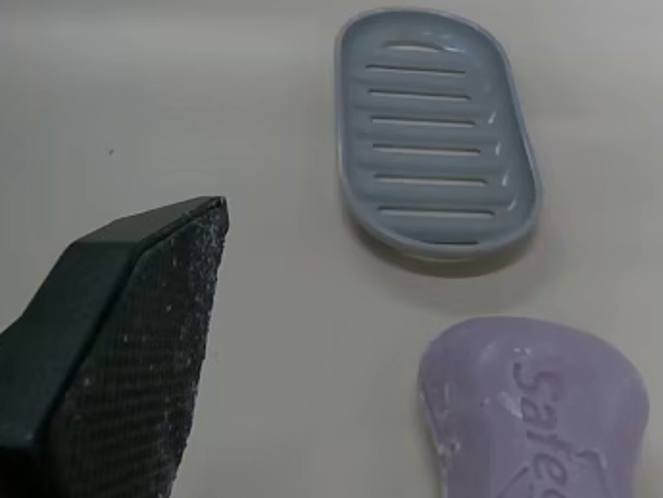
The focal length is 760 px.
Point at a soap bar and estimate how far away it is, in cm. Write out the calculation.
Location: (533, 470)
Edge pixels: (439, 474), (635, 469)
Span in the image = √((635 − 439)² + (474 − 469)²) = 196 px
Real span ≈ 4.1 cm
Distance = focal length × real span ÷ span in the image = 760 × 4.1 ÷ 196 = 15.9 cm
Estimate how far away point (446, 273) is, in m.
0.212
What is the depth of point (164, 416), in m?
0.079
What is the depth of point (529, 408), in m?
0.155
